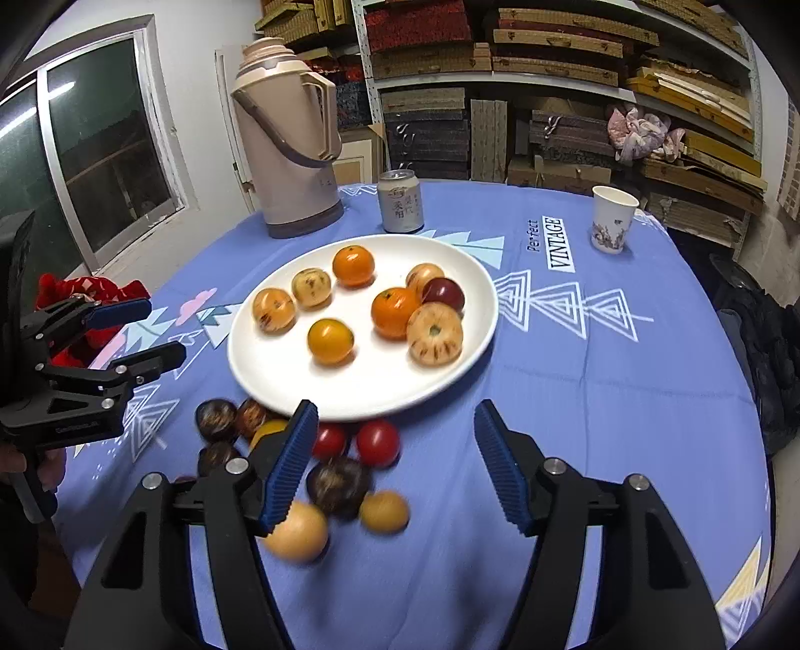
If the paper cup were pushed directly toward the centre of the photo, which way would it move in the image, left or right?
(1) right (2) left
=> 2
If objects are stored in an array ordered by image column, with index 0 at the left, which gets the last index: the tan fruit seen at (x=434, y=335) or the paper cup?
(1) the tan fruit (2) the paper cup
=> 2
Suppose the wrist-camera picture is spun 180 degrees. Of the tan fruit seen at (x=434, y=335) or the paper cup, which ends up closer to the image's top?
(1) the tan fruit (2) the paper cup
=> 1
After a quarter turn to the left, which edge would the plate seen at (x=279, y=373) be closer to, the bottom or top?
(1) top (2) bottom
=> 2
Reading the image from its top edge downward, does the paper cup come after the tan fruit seen at (x=434, y=335)?
(1) yes (2) no
=> 2
